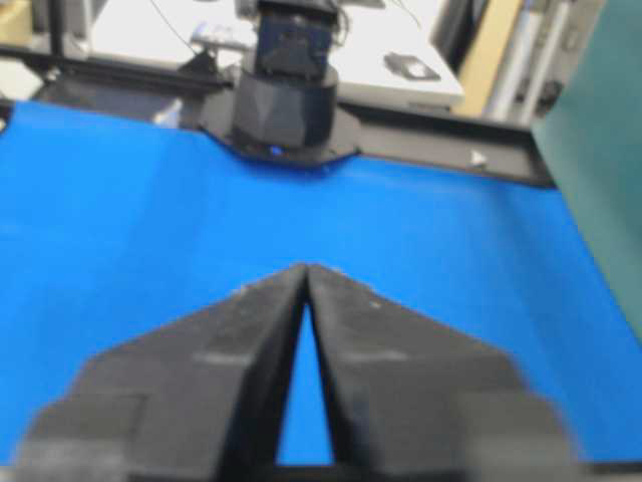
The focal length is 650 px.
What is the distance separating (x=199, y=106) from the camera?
0.855 m

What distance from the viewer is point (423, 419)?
0.257 feet

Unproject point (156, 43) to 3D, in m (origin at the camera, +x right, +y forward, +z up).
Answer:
(-0.267, 1.089, 0.344)

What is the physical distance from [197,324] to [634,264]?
0.646 metres

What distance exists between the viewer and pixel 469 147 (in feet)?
2.937

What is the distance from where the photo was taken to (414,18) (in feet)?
4.915

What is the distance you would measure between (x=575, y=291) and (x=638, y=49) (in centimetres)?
28.8

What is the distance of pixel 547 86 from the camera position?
9.344 feet

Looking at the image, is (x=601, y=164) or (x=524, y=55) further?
(x=524, y=55)

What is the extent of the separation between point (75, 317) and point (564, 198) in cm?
59.3

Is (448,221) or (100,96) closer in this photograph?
(448,221)

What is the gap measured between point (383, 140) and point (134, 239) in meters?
0.390

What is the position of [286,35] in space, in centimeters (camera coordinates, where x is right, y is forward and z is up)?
(-3.4, 73.8, 24.2)

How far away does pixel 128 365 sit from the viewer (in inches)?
3.31

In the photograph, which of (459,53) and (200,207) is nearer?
(200,207)

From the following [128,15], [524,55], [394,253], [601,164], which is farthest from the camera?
[524,55]

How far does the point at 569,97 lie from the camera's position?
885 mm

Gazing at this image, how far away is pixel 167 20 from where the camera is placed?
1.135 metres

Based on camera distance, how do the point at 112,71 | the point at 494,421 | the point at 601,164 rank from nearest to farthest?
the point at 494,421 → the point at 601,164 → the point at 112,71

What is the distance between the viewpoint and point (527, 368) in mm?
560

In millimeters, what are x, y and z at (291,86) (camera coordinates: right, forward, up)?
(-29, 736, 184)

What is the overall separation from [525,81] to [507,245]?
7.234 feet

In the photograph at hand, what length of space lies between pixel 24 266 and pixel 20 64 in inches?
19.17
